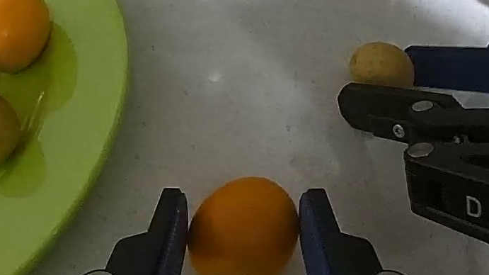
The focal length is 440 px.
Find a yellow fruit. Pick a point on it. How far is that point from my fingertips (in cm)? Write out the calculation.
Where the fingertips would meet: at (242, 202), depth ≈ 13.1 cm
Yellow fruit: at (378, 62), depth ≈ 17.0 cm
Forward = object depth - fingertip depth = 17.0 - 13.1 = 3.9 cm
Right of the fingertips ≈ 5.5 cm
Down from the fingertips ≈ -4.5 cm
Total distance = √(forward² + right² + down²) = √(3.9² + 5.5² + (-4.5)²) = 8.1 cm
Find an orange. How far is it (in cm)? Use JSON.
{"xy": [243, 246], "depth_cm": 11.1}
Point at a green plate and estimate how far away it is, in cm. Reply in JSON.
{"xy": [77, 105], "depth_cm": 15.5}
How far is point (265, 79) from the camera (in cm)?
19.0
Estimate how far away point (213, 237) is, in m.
0.113
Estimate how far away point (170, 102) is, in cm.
17.8
